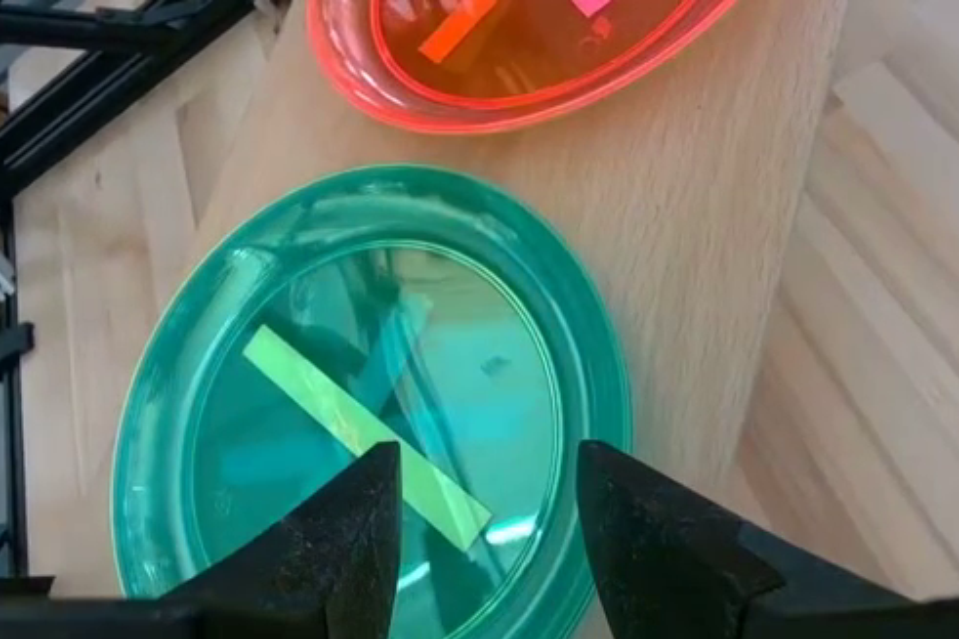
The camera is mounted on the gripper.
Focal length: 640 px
Input: left or right for the green plate near (247, 460)
Output: Left
Input: In the approach direction, what's the distance between the fingertips and the green plate near (247, 460)? No need to be exact.
Output: Approx. 75mm
